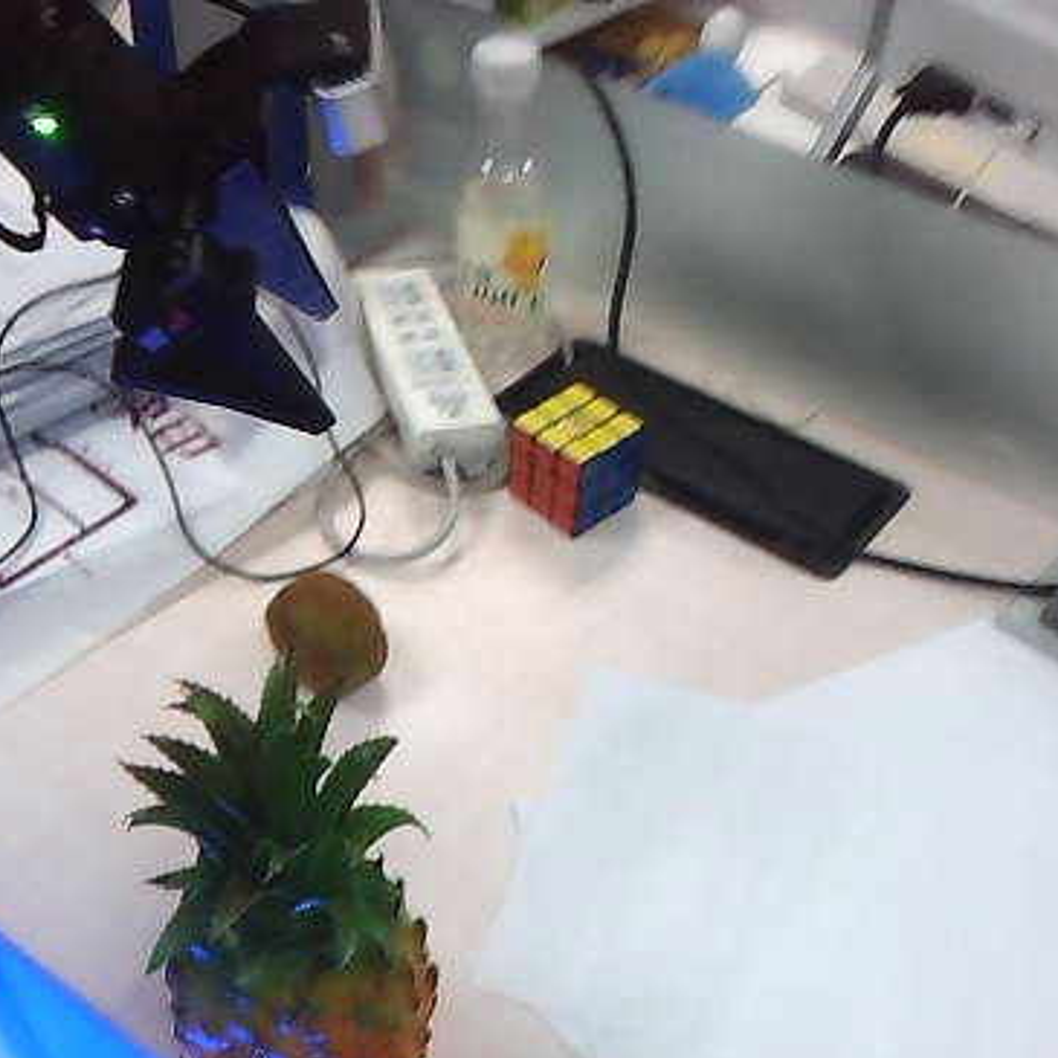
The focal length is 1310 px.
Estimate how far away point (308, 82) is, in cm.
43.6
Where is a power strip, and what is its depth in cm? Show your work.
Position in the image: (442, 398)
Endpoints: (383, 389), (470, 358)
Size in pixels = √((470 - 383)² + (389 - 358)²) = 92 px
Real size ≈ 6.1 cm
Depth = focal length · real size / size in pixels = 1310 · 6.1 / 92 = 86.9 cm
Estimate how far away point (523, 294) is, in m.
0.87
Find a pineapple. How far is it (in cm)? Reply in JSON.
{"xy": [291, 955], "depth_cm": 45.7}
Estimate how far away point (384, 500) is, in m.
0.81
